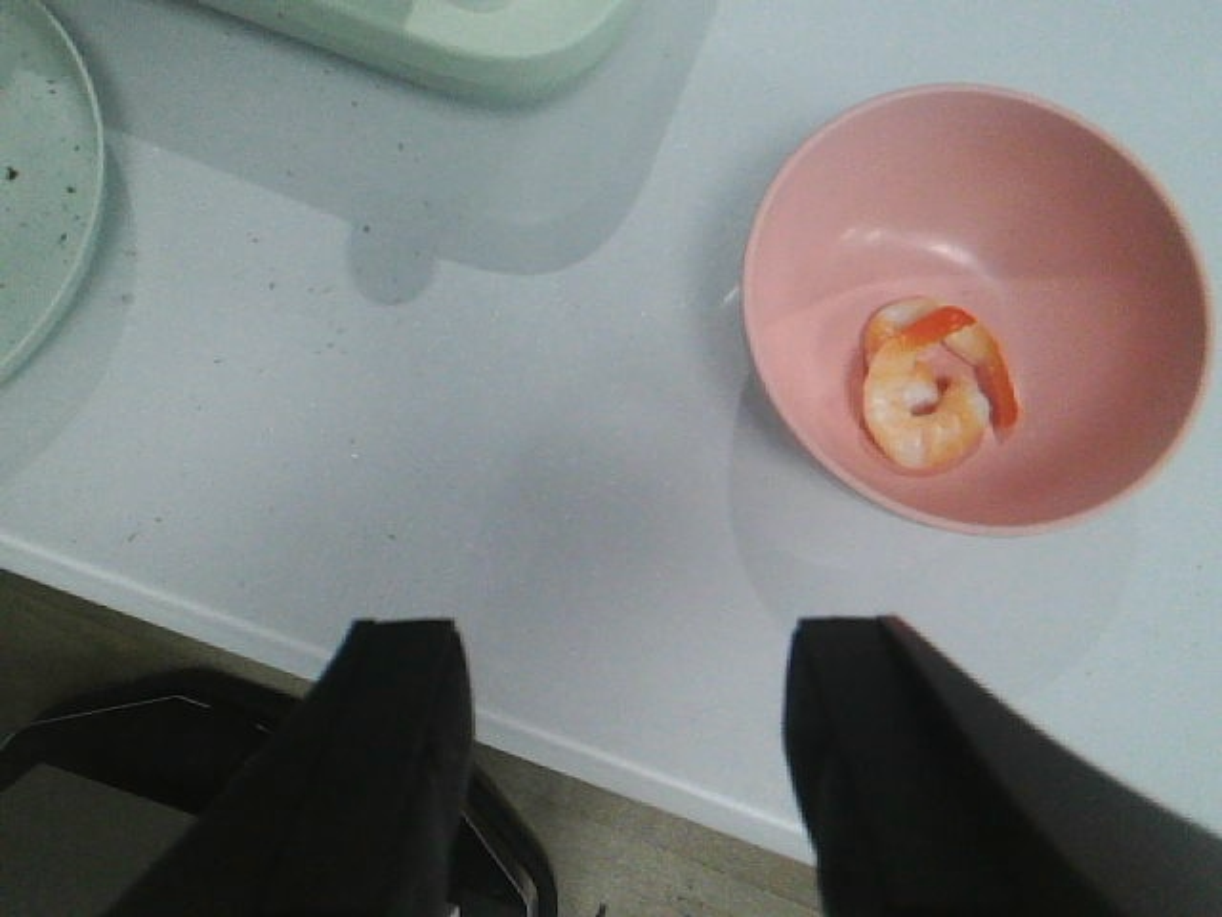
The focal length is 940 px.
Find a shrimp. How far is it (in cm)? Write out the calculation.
Location: (927, 421)
Edges: (904, 301), (957, 460)
Size in pixels = √((957 - 904)² + (460 - 301)²) = 168 px
True size ≈ 5.6 cm
Depth = focal length · true size / size in pixels = 940 · 5.6 / 168 = 31.3 cm
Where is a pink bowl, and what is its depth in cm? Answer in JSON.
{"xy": [978, 199], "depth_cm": 30.6}
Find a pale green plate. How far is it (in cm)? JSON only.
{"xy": [52, 157], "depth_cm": 31.8}
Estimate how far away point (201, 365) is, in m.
0.31
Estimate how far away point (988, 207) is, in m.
0.31
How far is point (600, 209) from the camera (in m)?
0.33
